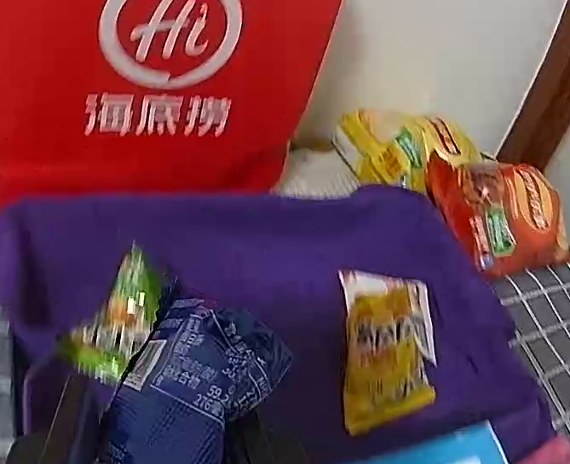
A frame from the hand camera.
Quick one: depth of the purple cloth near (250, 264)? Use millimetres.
Around 365 mm.
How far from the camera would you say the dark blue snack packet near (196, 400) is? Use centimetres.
The camera is 9.3 cm from the dark blue snack packet near (196, 400).
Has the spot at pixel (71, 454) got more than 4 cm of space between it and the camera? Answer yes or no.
Yes
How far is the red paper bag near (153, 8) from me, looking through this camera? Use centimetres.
26.8 cm.
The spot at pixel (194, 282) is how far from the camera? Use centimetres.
About 34.0 cm from the camera.
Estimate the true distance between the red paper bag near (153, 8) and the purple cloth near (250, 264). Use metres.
I get 0.183 m.
